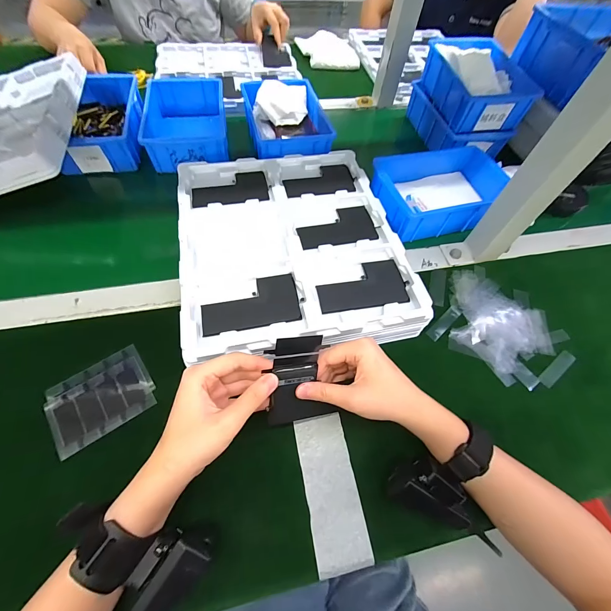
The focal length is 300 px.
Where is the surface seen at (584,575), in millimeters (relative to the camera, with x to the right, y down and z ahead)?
(215, 208, 229)

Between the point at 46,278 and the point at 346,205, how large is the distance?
656 millimetres

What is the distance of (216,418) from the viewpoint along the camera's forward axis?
0.227 metres

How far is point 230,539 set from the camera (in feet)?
0.848

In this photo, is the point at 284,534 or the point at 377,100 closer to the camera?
the point at 284,534

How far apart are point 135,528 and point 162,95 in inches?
26.39

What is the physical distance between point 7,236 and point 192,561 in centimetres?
63.3

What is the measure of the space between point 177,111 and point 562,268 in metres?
0.730

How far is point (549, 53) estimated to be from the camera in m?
0.517

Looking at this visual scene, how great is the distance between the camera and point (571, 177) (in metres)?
0.329

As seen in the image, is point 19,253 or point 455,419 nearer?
point 455,419

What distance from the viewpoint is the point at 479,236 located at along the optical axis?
16.85 inches

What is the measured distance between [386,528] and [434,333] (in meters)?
0.220

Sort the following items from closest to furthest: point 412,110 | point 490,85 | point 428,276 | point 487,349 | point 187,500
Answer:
point 187,500 → point 487,349 → point 428,276 → point 490,85 → point 412,110

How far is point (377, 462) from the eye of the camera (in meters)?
0.294

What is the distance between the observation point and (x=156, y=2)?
2.488 ft

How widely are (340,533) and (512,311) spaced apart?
0.347m

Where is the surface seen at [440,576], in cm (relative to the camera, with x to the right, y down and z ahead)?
(38.1, 76.6, 84.3)

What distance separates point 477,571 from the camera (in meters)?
0.809

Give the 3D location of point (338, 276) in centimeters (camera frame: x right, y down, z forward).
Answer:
(4.1, -3.5, 36.4)

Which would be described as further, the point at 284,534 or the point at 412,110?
the point at 412,110

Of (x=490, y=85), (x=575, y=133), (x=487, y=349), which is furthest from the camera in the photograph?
(x=490, y=85)

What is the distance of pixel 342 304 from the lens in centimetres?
34.3
